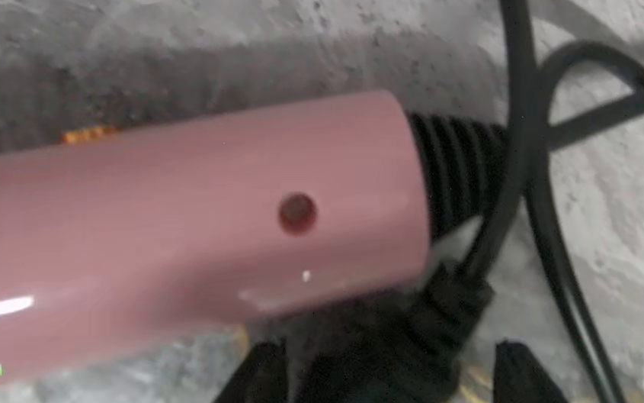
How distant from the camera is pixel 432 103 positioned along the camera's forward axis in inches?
4.31

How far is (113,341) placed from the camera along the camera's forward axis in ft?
0.280

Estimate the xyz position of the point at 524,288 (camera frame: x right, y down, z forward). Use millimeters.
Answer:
(45, 17, 114)

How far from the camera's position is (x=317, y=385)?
104 millimetres

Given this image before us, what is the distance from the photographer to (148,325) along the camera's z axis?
0.085m

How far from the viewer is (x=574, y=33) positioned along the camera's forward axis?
10.7cm

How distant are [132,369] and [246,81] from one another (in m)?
0.059

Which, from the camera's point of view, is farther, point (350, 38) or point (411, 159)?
point (350, 38)

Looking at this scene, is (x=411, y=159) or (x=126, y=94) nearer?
(x=411, y=159)

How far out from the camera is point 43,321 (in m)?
0.082

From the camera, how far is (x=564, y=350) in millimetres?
116

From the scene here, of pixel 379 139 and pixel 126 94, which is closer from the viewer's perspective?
pixel 379 139

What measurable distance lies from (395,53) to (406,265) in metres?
0.045

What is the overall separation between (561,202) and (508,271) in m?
0.019

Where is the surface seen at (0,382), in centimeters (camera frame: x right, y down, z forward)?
(-4.5, 2.3, 8.7)

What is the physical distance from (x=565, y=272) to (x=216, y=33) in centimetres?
8.8

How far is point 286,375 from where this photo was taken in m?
0.109

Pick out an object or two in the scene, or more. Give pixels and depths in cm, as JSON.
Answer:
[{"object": "pink blow dryer", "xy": [29, 255], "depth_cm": 8.2}]
